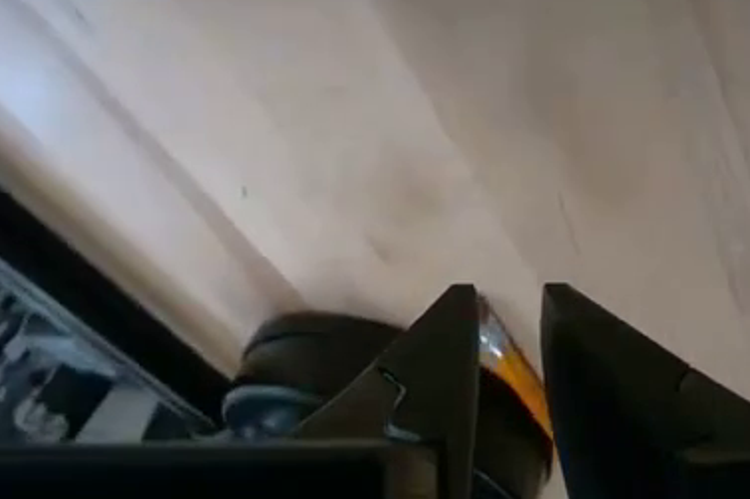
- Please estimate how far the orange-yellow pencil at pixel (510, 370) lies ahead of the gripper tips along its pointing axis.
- About 7.1 centimeters along the axis.
